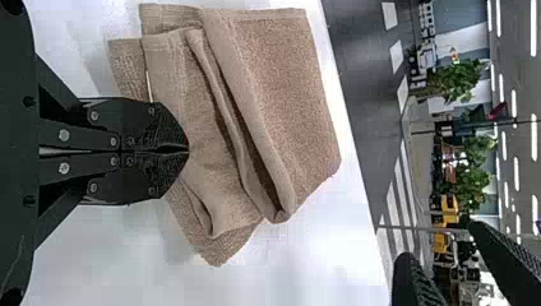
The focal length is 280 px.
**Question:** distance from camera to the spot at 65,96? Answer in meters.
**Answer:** 0.116m

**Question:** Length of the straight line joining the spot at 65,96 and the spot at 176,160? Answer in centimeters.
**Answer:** 7.2cm

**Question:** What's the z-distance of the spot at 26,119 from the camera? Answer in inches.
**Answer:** 3.8in

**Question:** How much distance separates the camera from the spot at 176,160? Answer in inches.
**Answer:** 6.9in

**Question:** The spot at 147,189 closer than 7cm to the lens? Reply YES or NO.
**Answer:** NO

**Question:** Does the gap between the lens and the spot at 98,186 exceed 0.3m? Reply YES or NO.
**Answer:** NO

